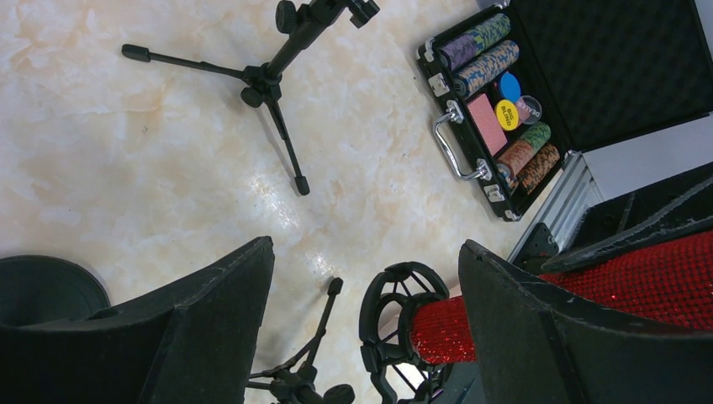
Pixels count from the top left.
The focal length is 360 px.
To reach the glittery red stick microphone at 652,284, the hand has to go right.
